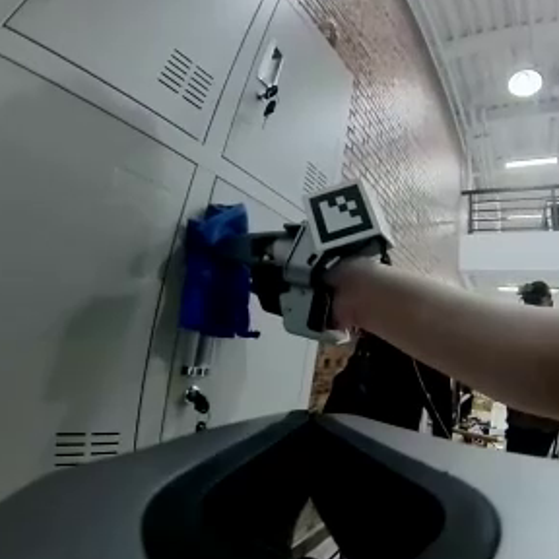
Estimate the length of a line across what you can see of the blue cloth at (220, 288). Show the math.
Actual size ≈ 15.1 cm
Endpoints: (220, 206), (220, 336)
Size in pixels = 336 − 206 = 130 px
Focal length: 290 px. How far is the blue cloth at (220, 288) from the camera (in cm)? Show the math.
Depth = focal length × actual size / size in pixels = 290 × 15.1 / 130 = 33.7 cm
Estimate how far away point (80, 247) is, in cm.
23.4
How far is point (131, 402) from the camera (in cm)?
26.9
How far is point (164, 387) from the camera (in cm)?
30.1
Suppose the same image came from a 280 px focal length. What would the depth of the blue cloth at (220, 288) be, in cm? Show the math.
Depth = focal length × actual size / size in pixels = 280 × 15.1 / 130 = 32.5 cm
